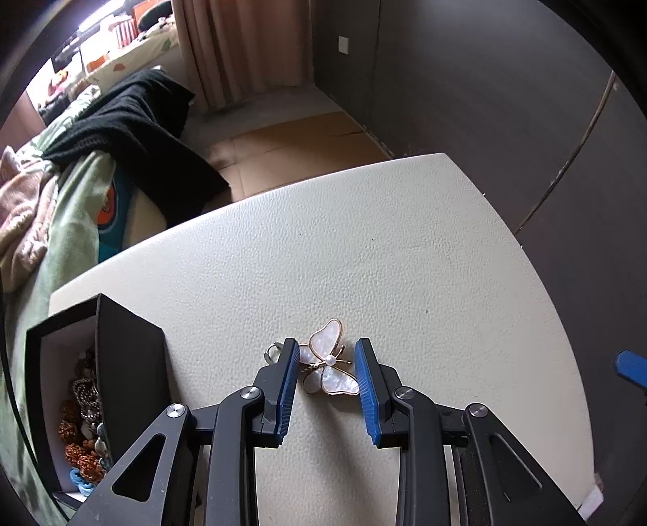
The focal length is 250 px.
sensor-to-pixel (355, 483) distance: 10 centimeters
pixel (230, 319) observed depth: 13 centimeters
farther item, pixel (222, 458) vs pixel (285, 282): Pixel (285, 282)
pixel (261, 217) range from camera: 16 centimeters
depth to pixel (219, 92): 94 centimeters
